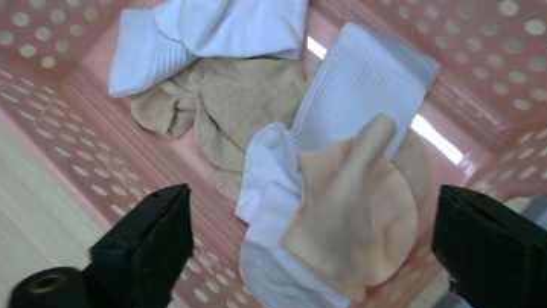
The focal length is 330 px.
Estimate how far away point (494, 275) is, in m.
0.072
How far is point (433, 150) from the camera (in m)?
0.218
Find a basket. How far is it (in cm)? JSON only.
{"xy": [511, 125], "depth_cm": 20.8}
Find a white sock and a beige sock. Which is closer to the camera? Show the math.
White sock: at (230, 28), depth ≈ 21.5 cm
Beige sock: at (349, 235), depth ≈ 16.2 cm
Comparison: 16.2 < 21.5
Answer: beige sock
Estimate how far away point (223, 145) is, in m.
0.218
